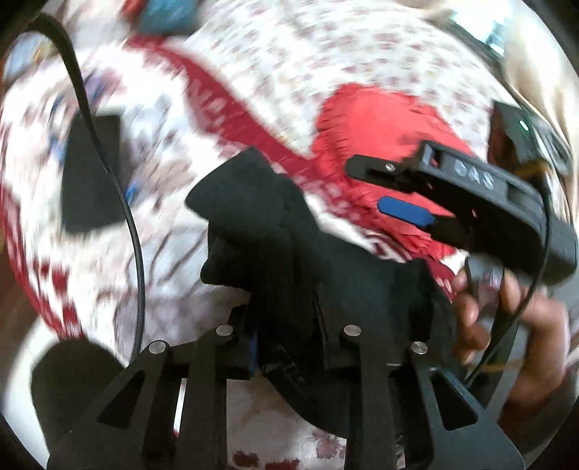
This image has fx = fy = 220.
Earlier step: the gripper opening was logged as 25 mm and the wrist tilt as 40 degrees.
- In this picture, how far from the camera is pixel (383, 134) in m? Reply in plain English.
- The camera is 0.341 meters from pixel (383, 134).
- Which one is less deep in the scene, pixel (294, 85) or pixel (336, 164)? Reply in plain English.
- Going with pixel (336, 164).
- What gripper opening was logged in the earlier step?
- The gripper opening was logged as 25 mm.
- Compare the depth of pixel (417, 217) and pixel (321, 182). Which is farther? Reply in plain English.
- Pixel (321, 182) lies farther out.
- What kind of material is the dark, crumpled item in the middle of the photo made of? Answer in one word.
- Fabric
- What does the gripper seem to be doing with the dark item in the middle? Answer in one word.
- Grasping
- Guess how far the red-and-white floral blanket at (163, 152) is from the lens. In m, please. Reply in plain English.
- About 0.268 meters from the camera.
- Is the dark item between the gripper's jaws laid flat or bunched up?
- Bunched up
